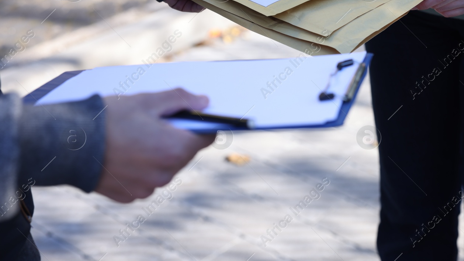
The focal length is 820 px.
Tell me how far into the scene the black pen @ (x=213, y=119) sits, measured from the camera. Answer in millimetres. Roughly 698 mm.
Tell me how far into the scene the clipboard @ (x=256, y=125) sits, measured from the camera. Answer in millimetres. Roughly 686 mm.
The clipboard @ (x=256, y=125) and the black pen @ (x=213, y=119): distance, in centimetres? Roughly 4.0 cm.
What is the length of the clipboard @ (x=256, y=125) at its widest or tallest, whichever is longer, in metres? Roughly 0.300 m.
